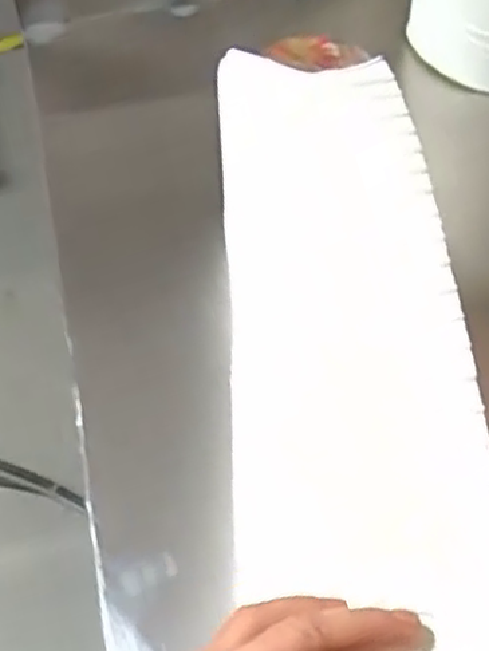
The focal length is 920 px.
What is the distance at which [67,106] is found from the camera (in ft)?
3.079

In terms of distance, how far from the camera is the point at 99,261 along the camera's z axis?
1.172 metres

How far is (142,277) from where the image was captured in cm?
120.1

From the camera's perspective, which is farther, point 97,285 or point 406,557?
point 97,285

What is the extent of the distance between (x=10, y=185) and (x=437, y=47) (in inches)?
58.07

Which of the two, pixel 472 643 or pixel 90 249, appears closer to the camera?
pixel 472 643

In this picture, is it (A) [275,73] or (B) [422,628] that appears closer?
(B) [422,628]

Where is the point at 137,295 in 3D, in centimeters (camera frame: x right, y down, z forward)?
(-14.2, -4.1, 122.3)

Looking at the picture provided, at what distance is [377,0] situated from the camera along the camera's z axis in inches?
33.48

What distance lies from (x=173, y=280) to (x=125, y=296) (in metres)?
0.072

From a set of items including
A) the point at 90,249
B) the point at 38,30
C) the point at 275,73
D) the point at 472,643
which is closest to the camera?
the point at 472,643

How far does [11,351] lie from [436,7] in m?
1.510

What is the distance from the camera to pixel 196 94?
953 mm

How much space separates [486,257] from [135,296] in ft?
1.698

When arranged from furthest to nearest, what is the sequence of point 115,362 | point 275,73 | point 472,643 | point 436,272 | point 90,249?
point 115,362
point 90,249
point 275,73
point 436,272
point 472,643

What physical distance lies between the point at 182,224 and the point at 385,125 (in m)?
0.614

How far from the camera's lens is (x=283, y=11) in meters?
0.873

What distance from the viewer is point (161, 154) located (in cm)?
102.8

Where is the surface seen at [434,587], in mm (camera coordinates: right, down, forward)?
(76, 104, 370)

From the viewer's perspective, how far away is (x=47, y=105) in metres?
0.931

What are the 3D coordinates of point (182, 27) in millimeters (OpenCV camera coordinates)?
(-59, -284, 862)

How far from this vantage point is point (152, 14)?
2.746ft

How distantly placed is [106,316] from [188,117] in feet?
1.173
